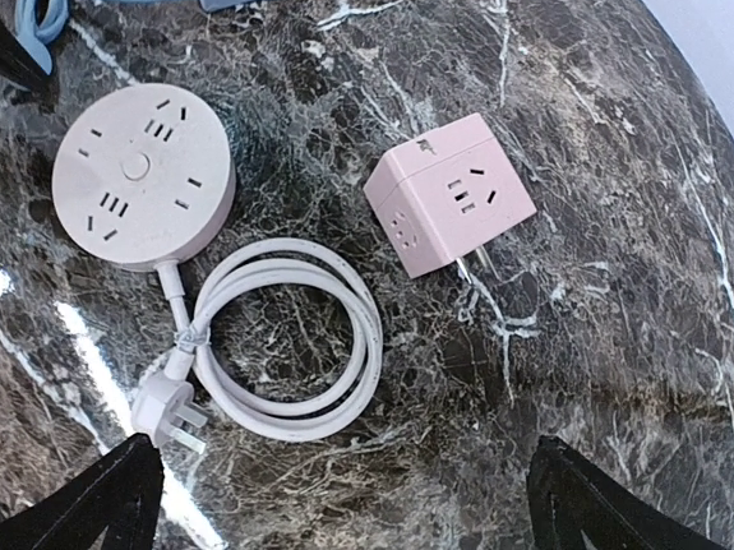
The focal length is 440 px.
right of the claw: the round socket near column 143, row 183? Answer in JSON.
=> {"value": false}
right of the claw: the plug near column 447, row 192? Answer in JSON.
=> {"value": true}
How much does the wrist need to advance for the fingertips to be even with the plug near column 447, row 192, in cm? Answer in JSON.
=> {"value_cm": 12.5}
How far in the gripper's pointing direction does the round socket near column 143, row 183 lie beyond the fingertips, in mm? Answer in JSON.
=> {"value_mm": 135}
